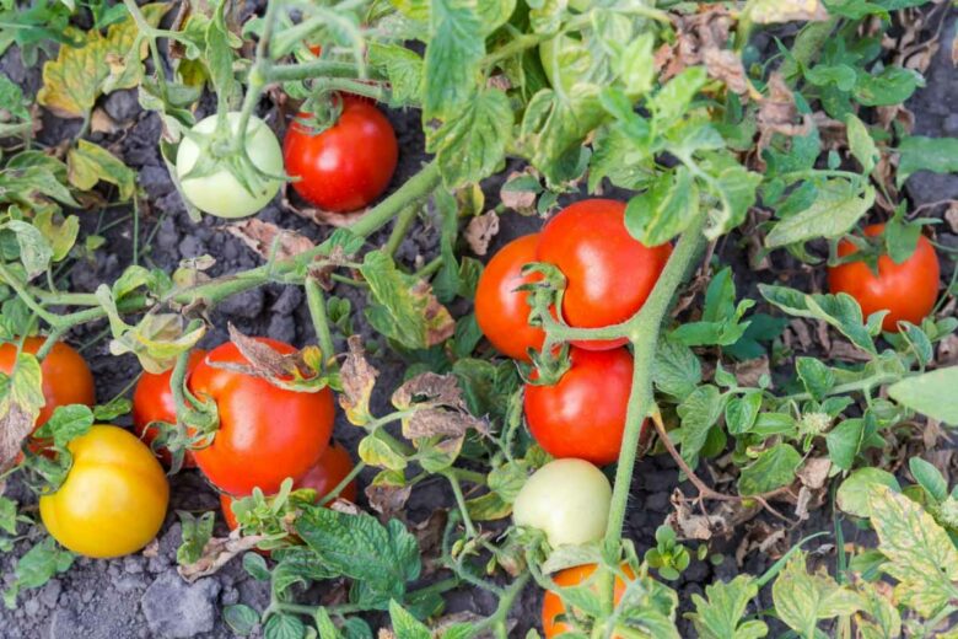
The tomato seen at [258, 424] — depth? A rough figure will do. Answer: 80 centimetres from the camera.
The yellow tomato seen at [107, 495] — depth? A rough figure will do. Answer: 83 centimetres from the camera.
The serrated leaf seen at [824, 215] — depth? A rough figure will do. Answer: 79 centimetres from the camera.
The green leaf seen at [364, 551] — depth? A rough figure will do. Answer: 82 centimetres from the camera.
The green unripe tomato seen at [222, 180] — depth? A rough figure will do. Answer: 82 centimetres from the camera.
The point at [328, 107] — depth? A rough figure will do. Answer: 88 centimetres from the camera.
